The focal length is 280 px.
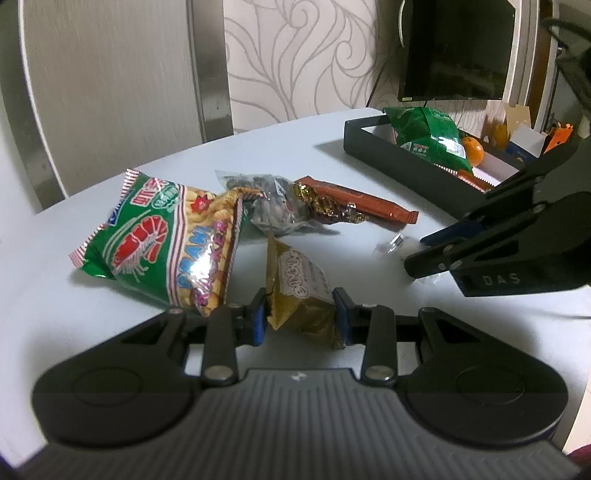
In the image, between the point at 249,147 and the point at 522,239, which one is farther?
the point at 249,147

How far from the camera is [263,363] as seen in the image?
0.14 meters

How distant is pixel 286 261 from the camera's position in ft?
0.46

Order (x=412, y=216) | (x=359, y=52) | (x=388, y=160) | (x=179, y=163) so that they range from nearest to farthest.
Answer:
(x=412, y=216) < (x=388, y=160) < (x=179, y=163) < (x=359, y=52)

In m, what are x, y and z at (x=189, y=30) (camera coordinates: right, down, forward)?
(-0.170, -0.307, 0.321)

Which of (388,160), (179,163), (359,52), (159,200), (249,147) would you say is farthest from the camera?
(359,52)

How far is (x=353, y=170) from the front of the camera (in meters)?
0.31

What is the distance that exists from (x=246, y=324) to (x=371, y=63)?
2.346 feet

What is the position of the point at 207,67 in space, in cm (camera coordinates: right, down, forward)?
(-14.7, -25.8, 37.0)

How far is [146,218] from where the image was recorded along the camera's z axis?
0.15 meters

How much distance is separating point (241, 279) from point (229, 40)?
1.472ft

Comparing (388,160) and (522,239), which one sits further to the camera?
(388,160)

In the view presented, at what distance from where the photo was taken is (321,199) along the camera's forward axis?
22.2cm

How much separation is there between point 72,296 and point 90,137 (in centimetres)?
29.3

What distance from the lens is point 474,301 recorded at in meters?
0.17

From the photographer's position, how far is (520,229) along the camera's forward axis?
102 mm

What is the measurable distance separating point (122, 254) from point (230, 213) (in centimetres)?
7.8

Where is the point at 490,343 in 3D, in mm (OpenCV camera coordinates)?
(56, 34, 61)

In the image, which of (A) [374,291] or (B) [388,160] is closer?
(A) [374,291]

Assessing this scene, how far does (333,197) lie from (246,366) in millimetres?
166

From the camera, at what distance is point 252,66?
46.5 cm

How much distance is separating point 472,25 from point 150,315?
1093mm

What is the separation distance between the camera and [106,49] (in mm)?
264
